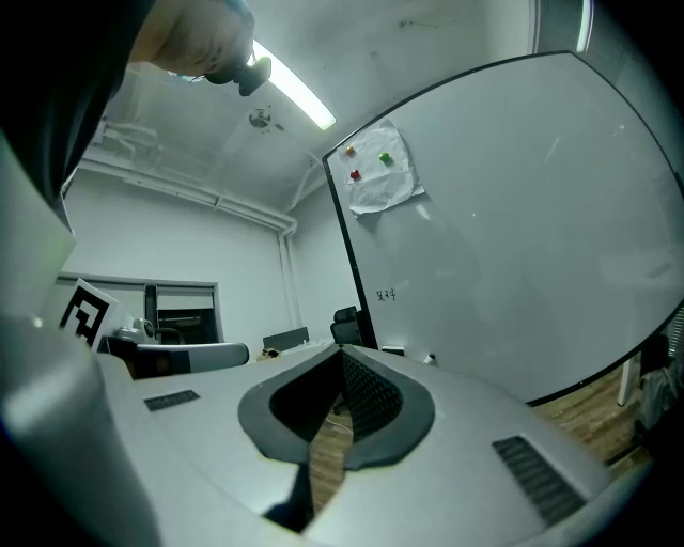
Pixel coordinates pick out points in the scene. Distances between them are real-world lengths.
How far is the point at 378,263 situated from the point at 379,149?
344mm

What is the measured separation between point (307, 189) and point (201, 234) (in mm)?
2000

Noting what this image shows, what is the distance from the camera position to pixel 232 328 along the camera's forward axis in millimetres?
1802

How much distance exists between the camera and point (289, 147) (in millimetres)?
2091

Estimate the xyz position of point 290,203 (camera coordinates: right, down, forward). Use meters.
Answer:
(-0.980, -1.292, 2.903)

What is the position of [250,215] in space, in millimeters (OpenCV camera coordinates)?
(-1476, -903, 2362)

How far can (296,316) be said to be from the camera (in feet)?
8.81

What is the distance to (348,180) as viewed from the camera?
1.539ft

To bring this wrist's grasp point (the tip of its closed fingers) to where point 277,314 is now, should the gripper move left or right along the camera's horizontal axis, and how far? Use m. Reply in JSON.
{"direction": "left", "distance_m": 1.012}

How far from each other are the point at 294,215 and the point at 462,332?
341.6cm

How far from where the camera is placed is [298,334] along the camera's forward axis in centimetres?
248.3

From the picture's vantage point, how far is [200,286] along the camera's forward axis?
1.75 m

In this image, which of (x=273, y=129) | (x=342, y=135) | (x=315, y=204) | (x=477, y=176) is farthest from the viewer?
(x=315, y=204)

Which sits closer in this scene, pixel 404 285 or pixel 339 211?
pixel 404 285

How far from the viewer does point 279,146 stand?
6.616 feet

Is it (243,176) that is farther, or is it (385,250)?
(243,176)

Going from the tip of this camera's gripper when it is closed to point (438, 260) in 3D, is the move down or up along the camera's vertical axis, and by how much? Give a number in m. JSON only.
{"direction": "up", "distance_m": 0.076}

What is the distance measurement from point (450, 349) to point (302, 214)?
3.23 metres

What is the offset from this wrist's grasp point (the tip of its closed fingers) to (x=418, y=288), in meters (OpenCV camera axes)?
(0.182, -0.011, 0.237)

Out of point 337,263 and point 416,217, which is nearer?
point 416,217

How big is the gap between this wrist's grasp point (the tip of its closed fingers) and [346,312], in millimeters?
2092

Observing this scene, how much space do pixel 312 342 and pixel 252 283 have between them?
1314mm

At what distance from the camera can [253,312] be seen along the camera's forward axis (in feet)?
7.00

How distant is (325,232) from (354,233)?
2388 millimetres

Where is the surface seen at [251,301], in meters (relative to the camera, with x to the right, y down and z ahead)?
(-1.310, 0.460, 2.170)

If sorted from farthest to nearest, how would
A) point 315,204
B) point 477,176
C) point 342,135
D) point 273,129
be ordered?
1. point 315,204
2. point 342,135
3. point 273,129
4. point 477,176

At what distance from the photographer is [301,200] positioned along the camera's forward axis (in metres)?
3.14
